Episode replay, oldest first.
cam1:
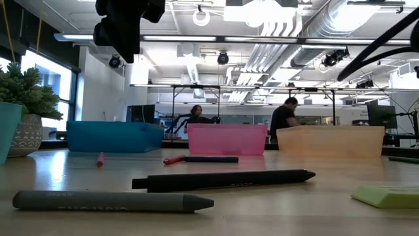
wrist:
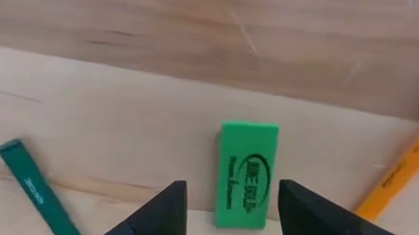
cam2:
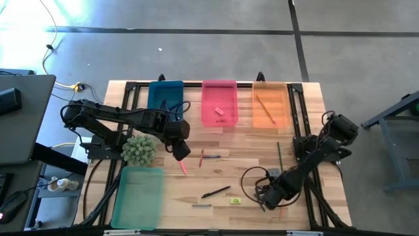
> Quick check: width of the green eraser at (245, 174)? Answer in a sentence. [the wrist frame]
The breadth of the green eraser at (245, 174) is about 2.1 cm.
